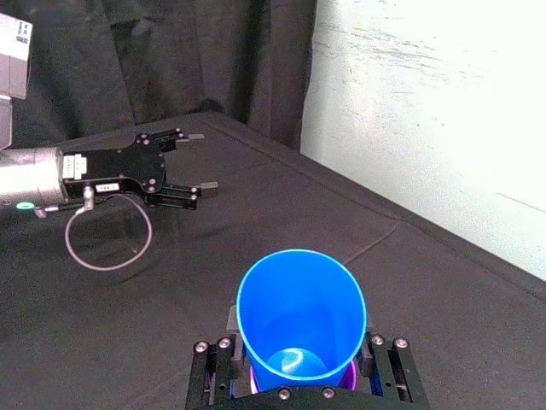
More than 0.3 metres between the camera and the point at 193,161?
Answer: yes
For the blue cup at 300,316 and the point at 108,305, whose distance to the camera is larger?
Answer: the point at 108,305
